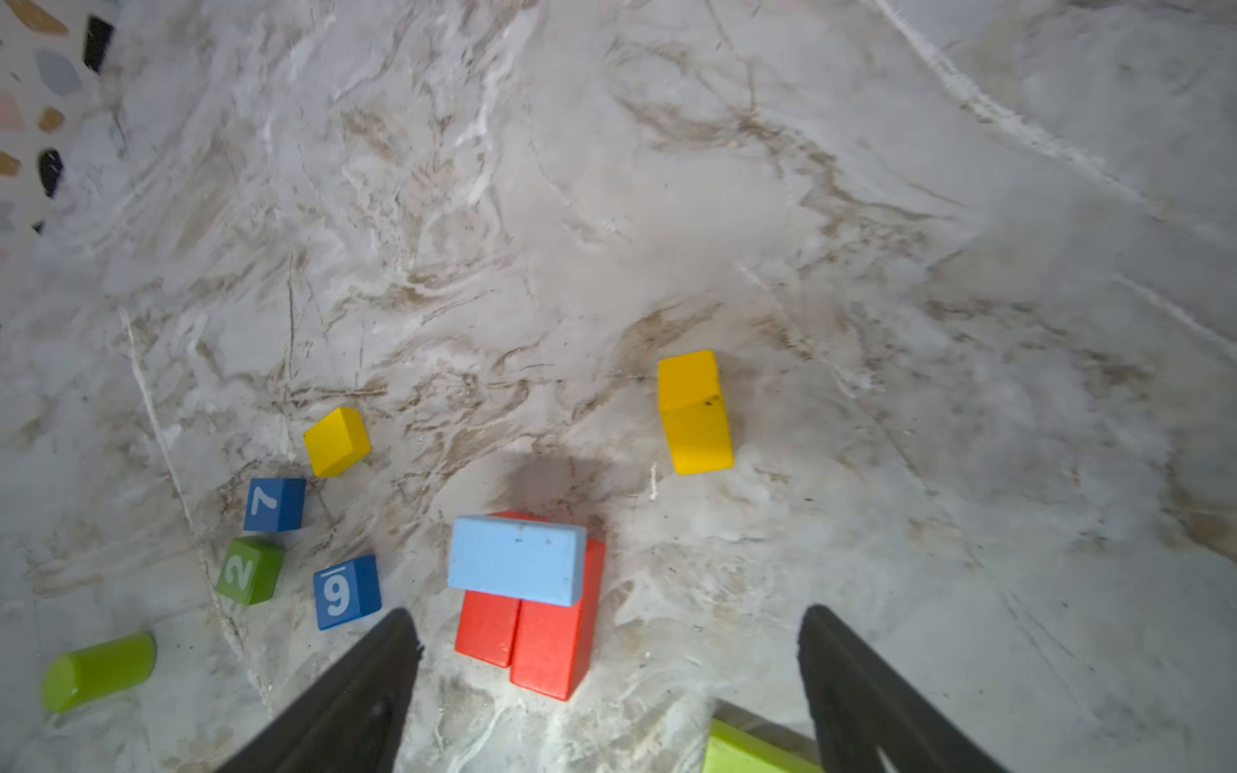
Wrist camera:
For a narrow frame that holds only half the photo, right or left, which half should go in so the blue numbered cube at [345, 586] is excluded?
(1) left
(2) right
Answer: 2
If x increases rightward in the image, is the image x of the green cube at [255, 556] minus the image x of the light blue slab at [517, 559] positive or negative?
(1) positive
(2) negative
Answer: 2
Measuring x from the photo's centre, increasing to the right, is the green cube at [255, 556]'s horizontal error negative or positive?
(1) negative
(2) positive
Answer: 1
